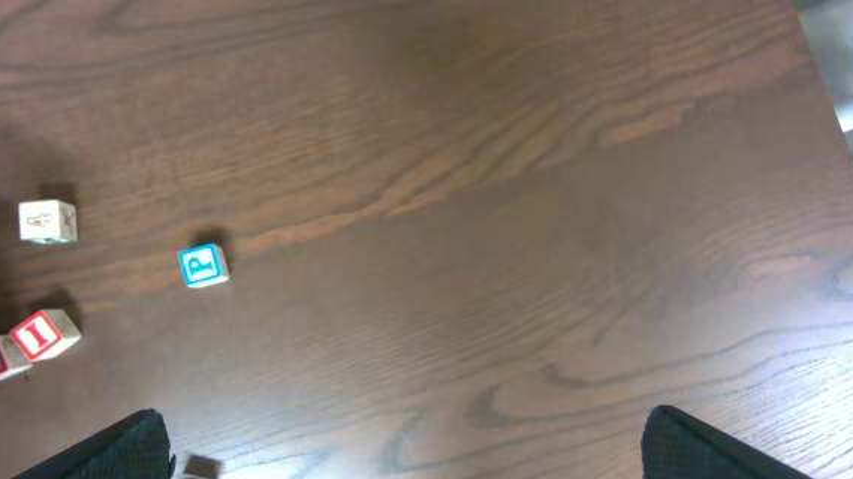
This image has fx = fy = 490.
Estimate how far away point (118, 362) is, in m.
0.416
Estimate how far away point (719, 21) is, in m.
0.513
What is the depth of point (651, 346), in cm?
47.4
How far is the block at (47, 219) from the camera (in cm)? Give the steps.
Actual span ≈ 3.4 cm
Endpoints: (46, 201), (49, 243)
Apparent span = √((49 − 46)² + (243 − 201)²) = 42 px
Distance from the camera = focal length × actual span / apparent span = 490 × 3.4 / 42 = 39.7 cm
